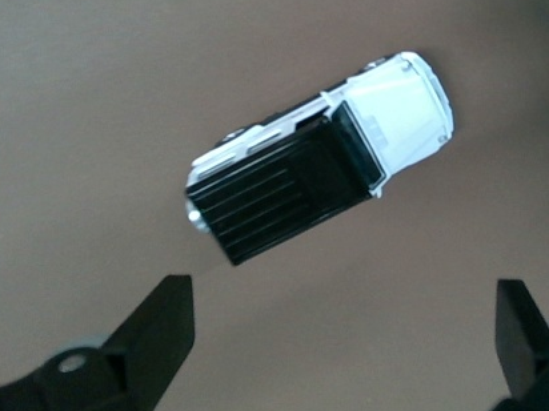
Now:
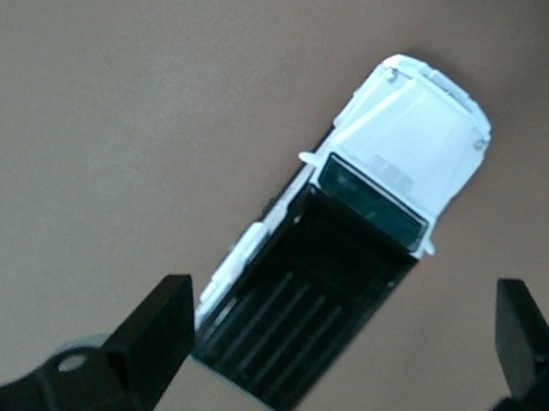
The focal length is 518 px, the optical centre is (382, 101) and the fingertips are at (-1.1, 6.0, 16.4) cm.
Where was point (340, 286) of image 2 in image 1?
[314, 191]
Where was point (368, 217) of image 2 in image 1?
[351, 154]
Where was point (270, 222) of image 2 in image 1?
[277, 129]
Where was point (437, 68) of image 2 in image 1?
[436, 74]
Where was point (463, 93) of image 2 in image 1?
[446, 99]
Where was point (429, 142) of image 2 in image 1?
[410, 123]
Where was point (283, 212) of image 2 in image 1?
[292, 126]
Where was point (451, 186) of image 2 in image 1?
[410, 158]
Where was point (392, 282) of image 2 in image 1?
[349, 204]
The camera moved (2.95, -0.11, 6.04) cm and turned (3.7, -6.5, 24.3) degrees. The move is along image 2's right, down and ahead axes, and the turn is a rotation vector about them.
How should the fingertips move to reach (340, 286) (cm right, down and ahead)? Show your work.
Match in image 1: (314, 191)
Lens distortion: small
Corrected for the turn = (314, 191) rotated by (-3.7, 6.5, -24.3) degrees = (421, 233)
Shift in x = 421 - 340 = 81 px
Pixels from centre = 421 - 382 = 39 px
Depth = (focal length * move right - pixels from centre * move ahead) / shift = (518 * 2.95 - 39 * 6.04) / 81 = (1528.1 - 235.56) / 81 = 1292.54 / 81 = 16.0 cm
Right of the camera = (x - centre x) * depth / focal length = (340 - 382) * 16.0 / 518 = -1.3 cm
Down from the camera = (y - centre y) * depth / focal length = (286 - 101) * 16.0 / 518 = 5.7 cm
Offset = (right, down, depth) - fingertips = (-1.3, 5.7, 16.0) - (-1.1, 6.0, 16.4) = (-0.2, -0.3, -0.4) cm
Between the fingers? yes
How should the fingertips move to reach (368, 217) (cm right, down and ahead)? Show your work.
Match in image 1: (351, 154)
Lens distortion: small
Corrected for the turn = (351, 154) rotated by (-3.7, 6.5, -24.3) degrees = (440, 183)
Shift in x = 440 - 368 = 72 px
Pixels from centre = 440 - 382 = 58 px
Depth = (focal length * move right - pixels from centre * move ahead) / shift = (518 * 2.95 - 58 * 6.04) / 72 = (1528.1 - 350.32) / 72 = 1177.78 / 72 = 16.4 cm
Right of the camera = (x - centre x) * depth / focal length = (368 - 382) * 16.4 / 518 = -0.4 cm
Down from the camera = (y - centre y) * depth / focal length = (217 - 101) * 16.4 / 518 = 3.7 cm
Offset = (right, down, depth) - fingertips = (-0.4, 3.7, 16.4) - (-1.1, 6.0, 16.4) = (0.7, -2.3, 0.0) cm
Between the fingers? no
